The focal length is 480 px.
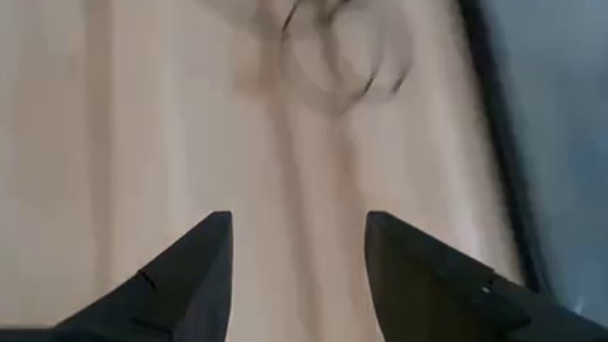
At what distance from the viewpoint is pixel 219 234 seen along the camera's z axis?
8.7 centimetres

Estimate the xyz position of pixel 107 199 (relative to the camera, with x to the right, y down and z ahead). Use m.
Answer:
(-0.103, 0.015, 0.241)

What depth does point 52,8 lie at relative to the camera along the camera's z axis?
0.811 ft

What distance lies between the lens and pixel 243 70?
304mm

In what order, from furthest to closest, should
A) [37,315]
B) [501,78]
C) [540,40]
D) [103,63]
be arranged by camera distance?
[540,40]
[501,78]
[103,63]
[37,315]

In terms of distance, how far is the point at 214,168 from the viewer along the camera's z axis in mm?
278

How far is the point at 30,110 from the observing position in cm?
23.0

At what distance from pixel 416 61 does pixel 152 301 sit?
14.36 inches

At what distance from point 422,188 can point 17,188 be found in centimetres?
26.8

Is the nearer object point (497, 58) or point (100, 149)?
point (100, 149)

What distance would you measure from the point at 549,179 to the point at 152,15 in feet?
6.272

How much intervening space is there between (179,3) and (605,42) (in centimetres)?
259.3

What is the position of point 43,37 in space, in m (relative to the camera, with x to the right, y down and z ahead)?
(-0.140, -0.072, 0.241)

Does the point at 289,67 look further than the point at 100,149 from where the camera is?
Yes

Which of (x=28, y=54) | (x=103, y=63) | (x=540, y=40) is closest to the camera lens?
(x=28, y=54)

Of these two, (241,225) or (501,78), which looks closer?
(241,225)

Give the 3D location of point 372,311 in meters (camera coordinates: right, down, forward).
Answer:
(0.042, 0.089, 0.313)

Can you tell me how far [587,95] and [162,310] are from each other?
2.470m

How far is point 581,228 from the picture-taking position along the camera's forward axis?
194.7cm

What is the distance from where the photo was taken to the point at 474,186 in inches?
15.53

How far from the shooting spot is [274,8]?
330 mm

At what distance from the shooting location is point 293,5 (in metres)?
0.340

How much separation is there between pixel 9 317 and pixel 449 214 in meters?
0.295
